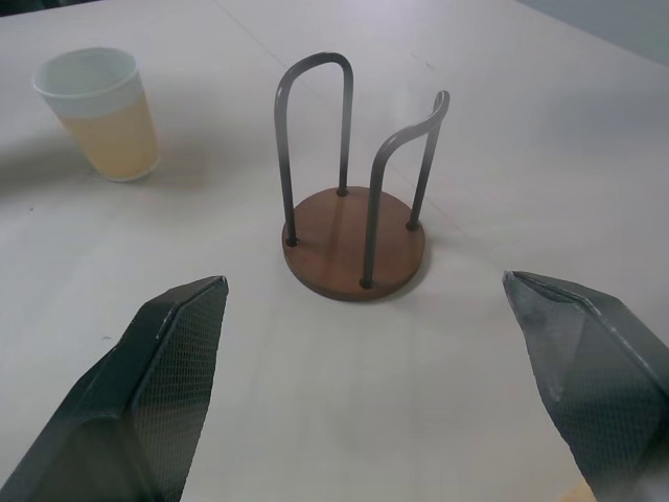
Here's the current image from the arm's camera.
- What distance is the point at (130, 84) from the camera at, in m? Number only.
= 0.298
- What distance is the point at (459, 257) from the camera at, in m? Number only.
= 0.307
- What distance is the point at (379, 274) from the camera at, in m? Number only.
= 0.286
